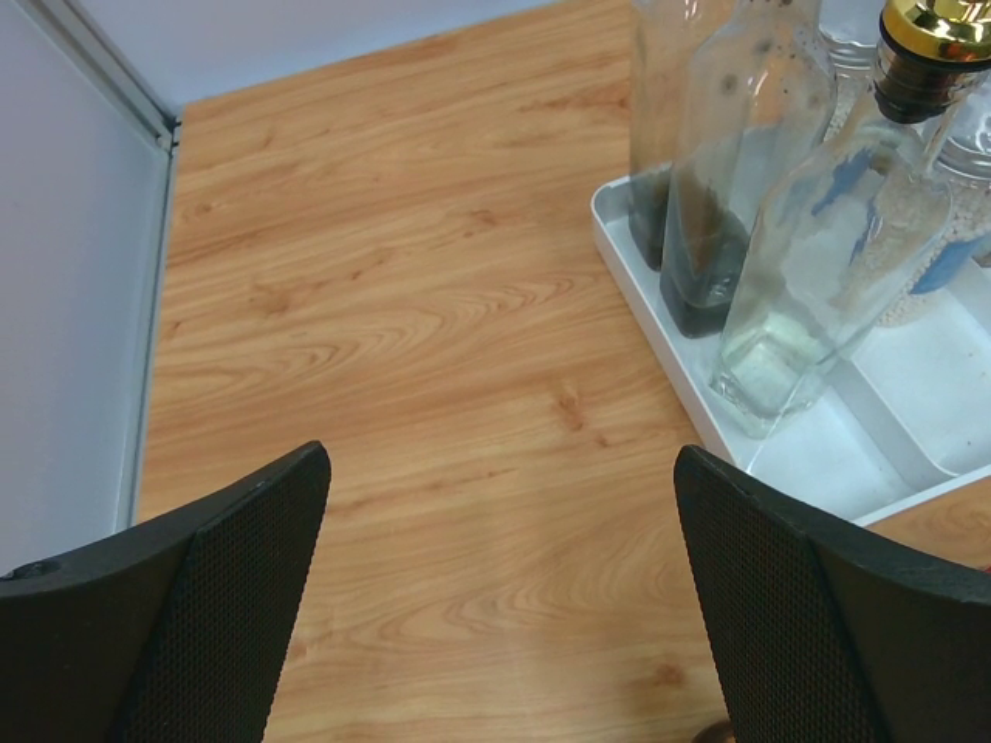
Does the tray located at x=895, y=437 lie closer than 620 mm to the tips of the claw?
Yep
